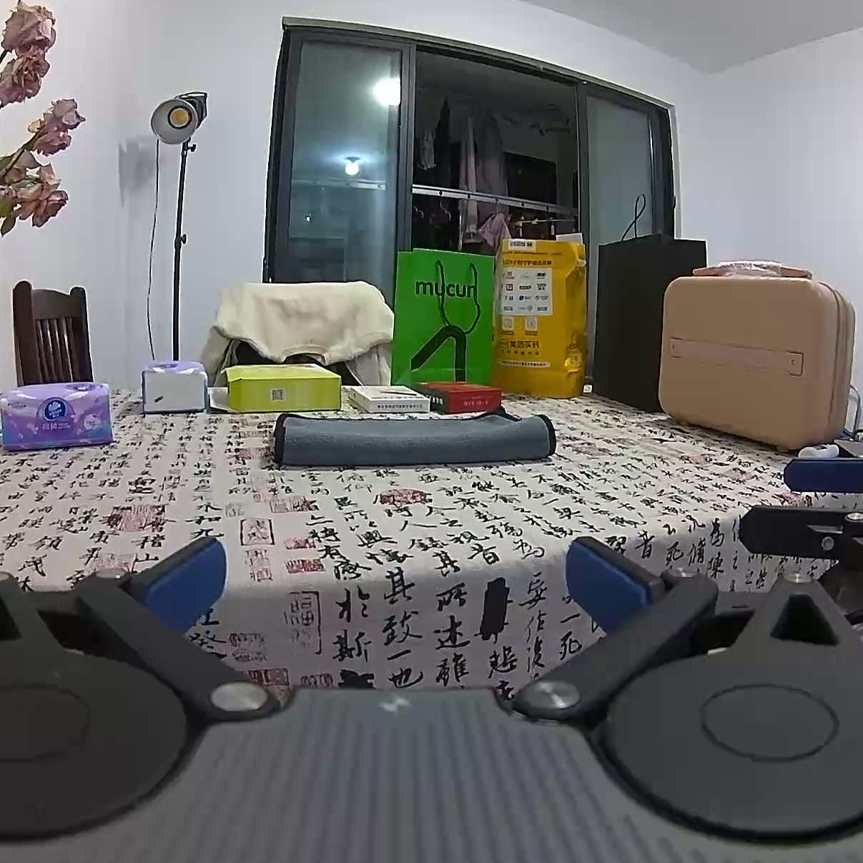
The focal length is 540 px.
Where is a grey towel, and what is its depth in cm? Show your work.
Position in the image: (490, 438)
Endpoints: (274, 441), (554, 437)
Size in the image = sqrt((554 - 274)**2 + (441 - 437)**2) = 280 px
True size ~ 29.3 cm
Depth = focal length * true size / size in the image = 540 * 29.3 / 280 = 56.5 cm
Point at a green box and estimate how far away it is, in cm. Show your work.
Position in the image: (291, 387)
Endpoints: (228, 389), (340, 386)
Size in the image = sqrt((340 - 228)**2 + (389 - 386)**2) = 112 px
True size ~ 17.1 cm
Depth = focal length * true size / size in the image = 540 * 17.1 / 112 = 82.4 cm
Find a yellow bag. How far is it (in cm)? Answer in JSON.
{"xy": [541, 277], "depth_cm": 99.1}
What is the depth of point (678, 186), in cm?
275.2
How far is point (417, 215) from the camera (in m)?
3.169
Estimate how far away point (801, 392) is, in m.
0.555
